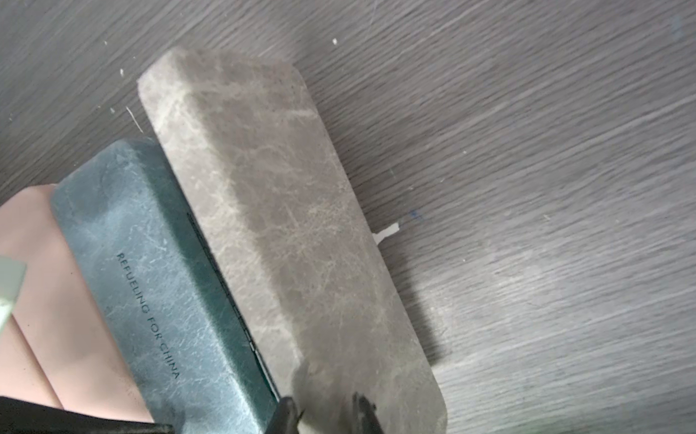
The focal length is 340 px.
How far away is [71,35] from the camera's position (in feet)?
0.62

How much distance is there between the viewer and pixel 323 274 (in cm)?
11.2

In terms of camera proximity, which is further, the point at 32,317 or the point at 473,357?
the point at 32,317

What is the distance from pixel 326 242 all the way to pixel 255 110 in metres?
0.05

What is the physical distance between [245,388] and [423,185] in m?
0.13

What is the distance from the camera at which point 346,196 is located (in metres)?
0.15

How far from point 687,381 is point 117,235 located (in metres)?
0.26

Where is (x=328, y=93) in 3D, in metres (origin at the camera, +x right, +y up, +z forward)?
(-0.010, 0.055, 0.160)

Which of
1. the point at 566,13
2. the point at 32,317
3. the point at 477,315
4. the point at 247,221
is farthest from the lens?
the point at 32,317

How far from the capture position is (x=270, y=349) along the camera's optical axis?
3.61 inches

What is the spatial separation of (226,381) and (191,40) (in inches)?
6.41

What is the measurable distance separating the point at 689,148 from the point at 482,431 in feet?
0.47

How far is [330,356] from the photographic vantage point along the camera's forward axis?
0.10 metres

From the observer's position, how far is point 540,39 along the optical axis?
0.450 feet

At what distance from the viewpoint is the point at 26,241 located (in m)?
0.18

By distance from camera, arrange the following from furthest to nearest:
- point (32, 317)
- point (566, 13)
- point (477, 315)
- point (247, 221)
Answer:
point (32, 317) → point (477, 315) → point (566, 13) → point (247, 221)

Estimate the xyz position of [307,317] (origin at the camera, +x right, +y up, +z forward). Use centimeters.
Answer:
(-1.2, -2.7, 9.6)

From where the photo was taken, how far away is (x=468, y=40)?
0.14m

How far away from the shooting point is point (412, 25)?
14.7 centimetres

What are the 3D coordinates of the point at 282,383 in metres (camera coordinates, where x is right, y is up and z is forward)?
(-0.018, -0.043, 0.092)

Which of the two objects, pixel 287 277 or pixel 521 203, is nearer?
pixel 287 277

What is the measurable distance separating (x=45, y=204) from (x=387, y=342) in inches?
7.68
